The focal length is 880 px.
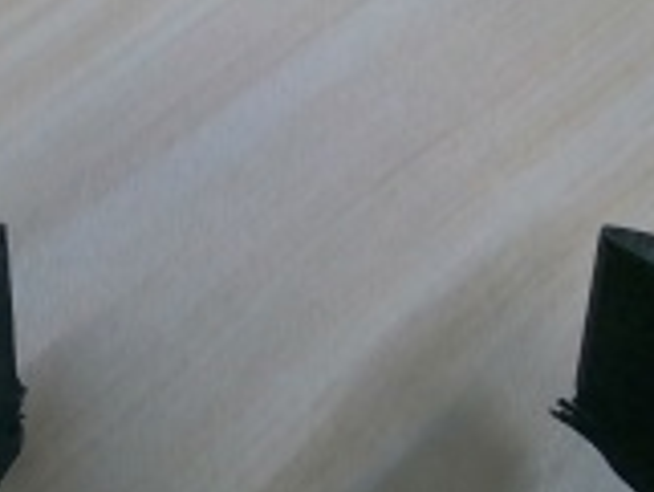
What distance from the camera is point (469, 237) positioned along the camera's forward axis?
0.13m

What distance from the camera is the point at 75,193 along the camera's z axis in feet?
0.40

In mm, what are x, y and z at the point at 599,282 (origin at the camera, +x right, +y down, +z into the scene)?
(28, 4, 96)

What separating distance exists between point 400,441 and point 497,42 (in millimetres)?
66

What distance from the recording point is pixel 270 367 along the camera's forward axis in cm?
11.8

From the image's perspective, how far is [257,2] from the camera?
140 mm

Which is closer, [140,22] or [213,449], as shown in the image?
[213,449]

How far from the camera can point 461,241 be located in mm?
130

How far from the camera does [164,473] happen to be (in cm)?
11.0

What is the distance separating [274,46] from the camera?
138 millimetres

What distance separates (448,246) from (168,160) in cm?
4.2

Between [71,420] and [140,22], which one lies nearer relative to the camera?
[71,420]

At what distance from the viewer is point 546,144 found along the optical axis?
0.455 ft

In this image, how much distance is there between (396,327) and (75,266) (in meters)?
0.04

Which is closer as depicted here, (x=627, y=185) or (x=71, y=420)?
(x=71, y=420)

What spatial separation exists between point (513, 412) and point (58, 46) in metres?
0.09

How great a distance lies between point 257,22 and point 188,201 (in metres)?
0.03

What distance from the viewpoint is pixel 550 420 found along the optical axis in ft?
0.40

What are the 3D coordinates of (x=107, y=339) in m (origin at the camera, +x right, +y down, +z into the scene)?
(-0.029, 0.012, 0.115)

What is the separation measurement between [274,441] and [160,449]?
0.01 metres

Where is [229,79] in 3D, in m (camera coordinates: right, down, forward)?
(-0.015, -0.026, 0.134)
